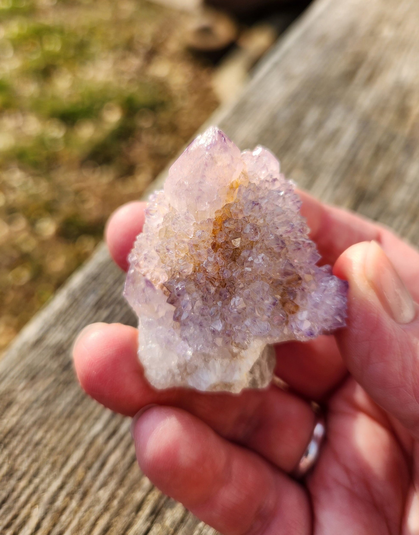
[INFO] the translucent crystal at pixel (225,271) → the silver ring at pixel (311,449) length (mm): 62
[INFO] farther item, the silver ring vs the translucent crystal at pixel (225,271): silver ring
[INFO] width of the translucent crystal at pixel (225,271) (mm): 49
